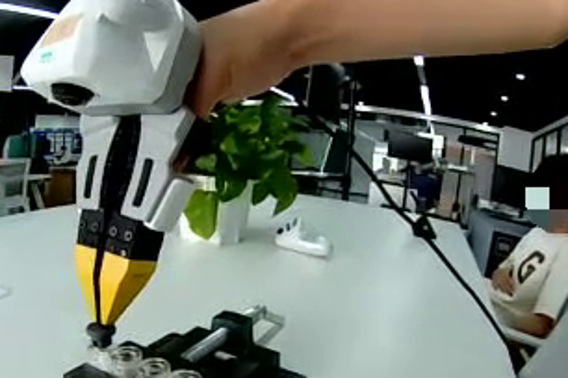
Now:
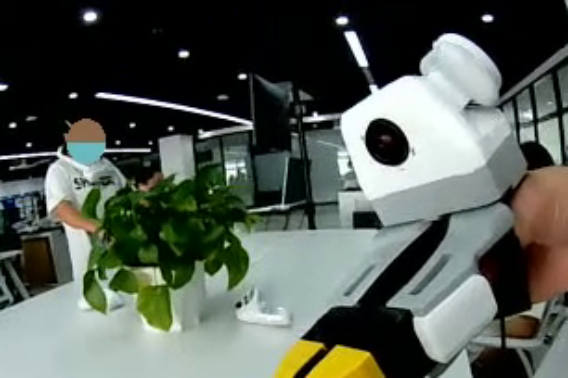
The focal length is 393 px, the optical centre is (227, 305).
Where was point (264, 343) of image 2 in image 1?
[299, 266]
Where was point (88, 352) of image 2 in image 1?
hidden
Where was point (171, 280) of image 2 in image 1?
[223, 191]
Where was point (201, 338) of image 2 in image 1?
[239, 251]
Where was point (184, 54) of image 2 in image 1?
hidden
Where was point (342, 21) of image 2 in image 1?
hidden
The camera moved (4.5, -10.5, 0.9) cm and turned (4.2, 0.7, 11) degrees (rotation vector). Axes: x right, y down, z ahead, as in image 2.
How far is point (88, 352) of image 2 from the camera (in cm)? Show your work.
Same point in image 1: hidden, so can't triangulate
Depth by eye ≈ 69.9 cm
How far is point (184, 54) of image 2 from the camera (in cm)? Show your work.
Same point in image 1: hidden, so can't triangulate
Depth by eye ≈ 392.9 cm
